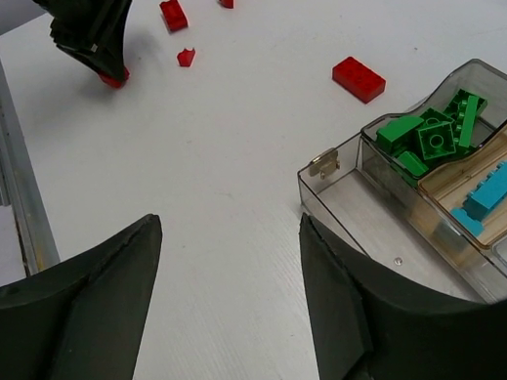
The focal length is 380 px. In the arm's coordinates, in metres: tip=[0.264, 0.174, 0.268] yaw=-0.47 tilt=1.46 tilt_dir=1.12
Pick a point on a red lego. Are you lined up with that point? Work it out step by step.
Red lego: pixel (351, 73)
Going straight down, the gripper lands at: (280, 343)
Error right in the image: about 0.107 m
Error up in the image: about 0.313 m
Image right, in the arm's axes = (cos(yaw), sin(yaw)) = (cos(-0.47), sin(-0.47)) = (0.892, -0.453)
Image up, in the arm's axes = (-sin(yaw), cos(yaw)) = (0.453, 0.892)
Move = error right * image right + error up * image up = 0.107 * (0.892, -0.453) + 0.313 * (0.453, 0.892) = (0.237, 0.231) m
Target = tip + move = (0.264, 0.174) + (0.237, 0.231) = (0.501, 0.405) m
Length of the move = sqrt(0.237^2 + 0.231^2) = 0.331 m
Lined up (within 0.02 m)? 0.331 >= 0.02, so no
